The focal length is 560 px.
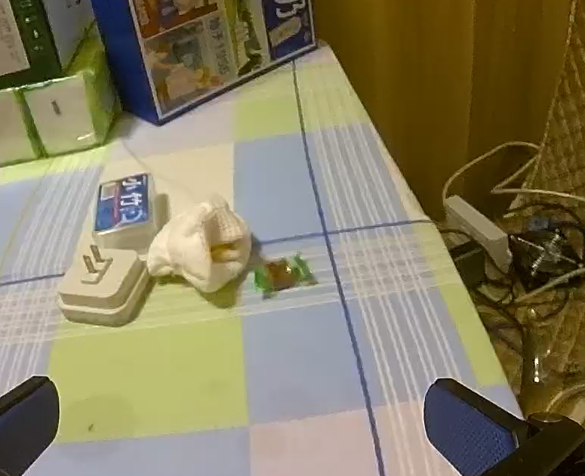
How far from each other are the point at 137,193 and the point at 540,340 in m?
0.596

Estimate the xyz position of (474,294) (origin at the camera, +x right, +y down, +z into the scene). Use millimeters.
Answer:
(278, 84, 828)

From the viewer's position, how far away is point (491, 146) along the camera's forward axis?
100.0 centimetres

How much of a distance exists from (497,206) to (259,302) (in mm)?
738

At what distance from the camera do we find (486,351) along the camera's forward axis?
0.358 m

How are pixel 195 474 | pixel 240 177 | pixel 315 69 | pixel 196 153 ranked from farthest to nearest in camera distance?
1. pixel 315 69
2. pixel 196 153
3. pixel 240 177
4. pixel 195 474

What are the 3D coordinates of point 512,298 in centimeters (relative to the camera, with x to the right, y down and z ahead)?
(33.8, 9.1, 81.5)

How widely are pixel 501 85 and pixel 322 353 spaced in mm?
742

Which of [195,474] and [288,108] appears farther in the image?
[288,108]

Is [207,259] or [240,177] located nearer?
[207,259]

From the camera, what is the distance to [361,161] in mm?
548

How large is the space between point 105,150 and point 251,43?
0.234m

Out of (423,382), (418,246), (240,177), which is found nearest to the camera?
(423,382)

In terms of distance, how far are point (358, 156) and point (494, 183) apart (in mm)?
567

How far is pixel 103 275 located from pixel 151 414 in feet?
0.410

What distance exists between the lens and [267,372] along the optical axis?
36.5 cm

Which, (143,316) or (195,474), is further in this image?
(143,316)

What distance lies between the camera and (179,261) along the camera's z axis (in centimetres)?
40.6

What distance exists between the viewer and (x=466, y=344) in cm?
36.6

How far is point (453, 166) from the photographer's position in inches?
39.78

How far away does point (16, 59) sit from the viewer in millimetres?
546

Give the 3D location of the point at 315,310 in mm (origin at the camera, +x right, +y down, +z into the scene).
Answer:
(17, 52, 405)

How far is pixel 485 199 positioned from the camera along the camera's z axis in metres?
1.021
